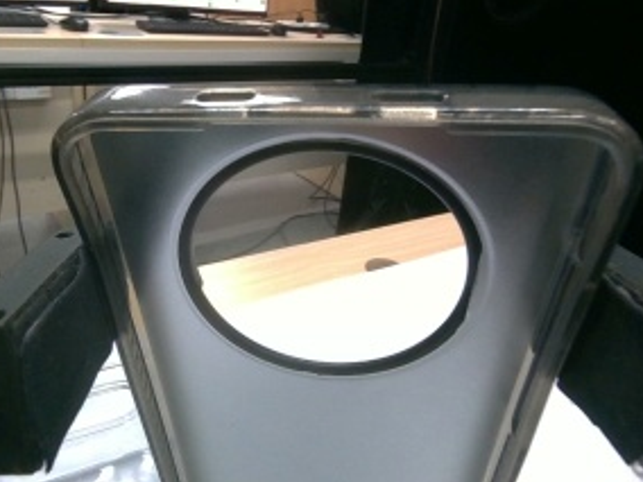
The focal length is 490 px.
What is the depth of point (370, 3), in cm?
132.3
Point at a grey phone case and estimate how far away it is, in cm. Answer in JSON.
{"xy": [419, 415], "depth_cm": 8.6}
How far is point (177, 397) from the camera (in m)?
0.087
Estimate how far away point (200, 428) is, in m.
0.090
